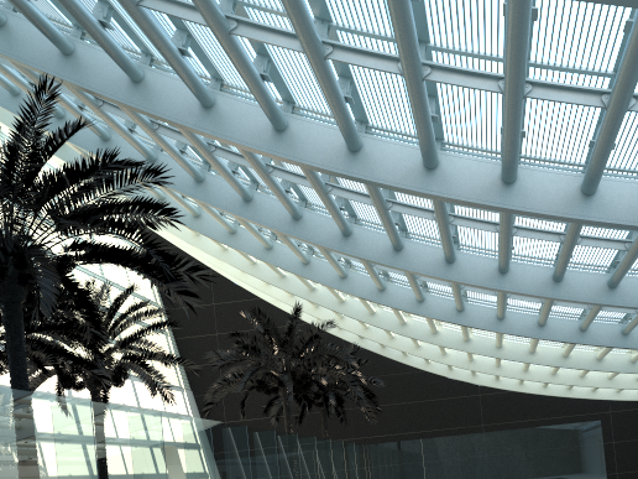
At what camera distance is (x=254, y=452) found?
867 inches

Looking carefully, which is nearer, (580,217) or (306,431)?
(580,217)

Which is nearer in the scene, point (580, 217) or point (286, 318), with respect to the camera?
point (580, 217)

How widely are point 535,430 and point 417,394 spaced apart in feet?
16.9

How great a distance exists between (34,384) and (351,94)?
1416 cm

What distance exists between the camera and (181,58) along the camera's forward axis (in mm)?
12557

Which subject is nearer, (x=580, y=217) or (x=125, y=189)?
(x=580, y=217)

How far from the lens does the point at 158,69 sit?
14.2 m

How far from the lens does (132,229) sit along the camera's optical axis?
14027 mm

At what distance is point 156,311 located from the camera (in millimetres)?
27086

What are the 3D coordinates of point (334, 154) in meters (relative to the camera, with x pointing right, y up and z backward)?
(0.20, 1.00, -13.59)

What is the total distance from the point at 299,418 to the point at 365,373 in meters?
3.37

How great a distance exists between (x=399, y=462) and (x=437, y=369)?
4081mm

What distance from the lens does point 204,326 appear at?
149 feet

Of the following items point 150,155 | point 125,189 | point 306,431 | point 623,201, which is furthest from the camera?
point 306,431

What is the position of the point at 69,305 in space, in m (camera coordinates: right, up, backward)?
(-4.50, -1.21, -20.01)

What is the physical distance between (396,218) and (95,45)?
18.1 ft

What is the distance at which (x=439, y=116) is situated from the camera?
1266 cm

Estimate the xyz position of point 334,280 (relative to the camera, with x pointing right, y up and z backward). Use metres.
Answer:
(0.36, -0.96, -25.75)

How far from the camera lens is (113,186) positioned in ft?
47.6

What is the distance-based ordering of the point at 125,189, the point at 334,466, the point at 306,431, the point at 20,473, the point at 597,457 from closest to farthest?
1. the point at 20,473
2. the point at 125,189
3. the point at 334,466
4. the point at 597,457
5. the point at 306,431

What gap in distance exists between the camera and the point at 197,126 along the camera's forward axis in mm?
13936

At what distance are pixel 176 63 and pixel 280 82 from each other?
4.22 feet
